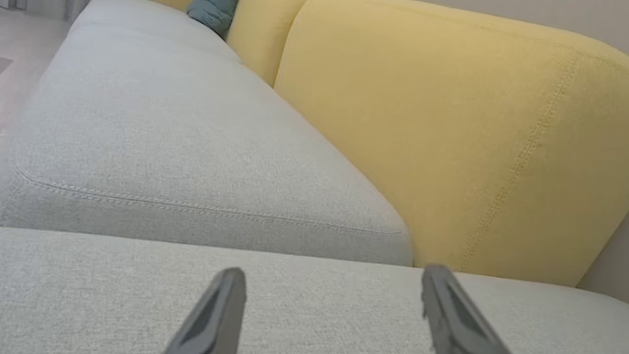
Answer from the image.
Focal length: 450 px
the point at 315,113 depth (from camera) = 1212 mm.
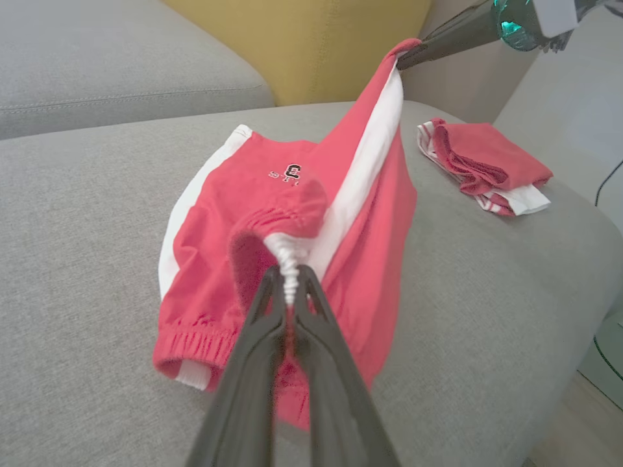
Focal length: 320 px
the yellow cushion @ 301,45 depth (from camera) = 644 mm.
